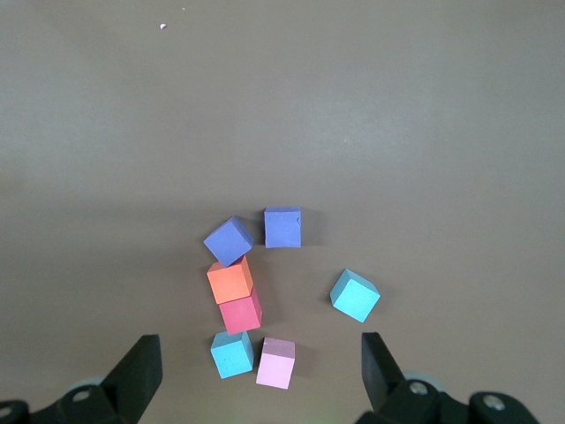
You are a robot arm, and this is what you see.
The pink block @ column 277, row 355 has a depth from the camera of 60.7 cm.
To grasp the pink block @ column 277, row 355, the gripper must open about 5.8 cm.
The orange block @ column 230, row 282 appears at a camera distance of 58.3 cm.
